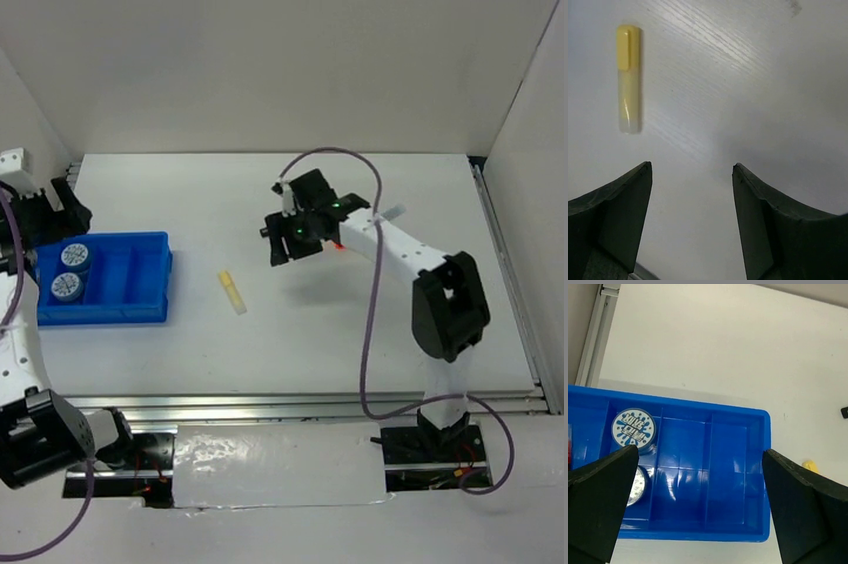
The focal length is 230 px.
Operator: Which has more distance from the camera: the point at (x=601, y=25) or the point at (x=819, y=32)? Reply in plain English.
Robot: I think the point at (x=601, y=25).
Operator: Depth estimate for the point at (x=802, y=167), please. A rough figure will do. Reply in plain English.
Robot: 235 millimetres.
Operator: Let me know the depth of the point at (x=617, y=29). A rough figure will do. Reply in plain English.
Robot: I'd estimate 229 millimetres.
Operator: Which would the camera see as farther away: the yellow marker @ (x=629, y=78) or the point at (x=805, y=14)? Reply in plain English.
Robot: The yellow marker @ (x=629, y=78) is further away.
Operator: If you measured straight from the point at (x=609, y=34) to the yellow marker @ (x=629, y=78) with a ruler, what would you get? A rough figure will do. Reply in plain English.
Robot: About 56 millimetres apart.
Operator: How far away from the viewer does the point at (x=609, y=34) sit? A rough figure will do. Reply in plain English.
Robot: Somewhere near 248 millimetres.
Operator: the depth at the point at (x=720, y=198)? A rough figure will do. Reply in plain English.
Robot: That's 271 millimetres.
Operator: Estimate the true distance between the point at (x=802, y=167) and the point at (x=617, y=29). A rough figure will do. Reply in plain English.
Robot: It comes to 236 millimetres.
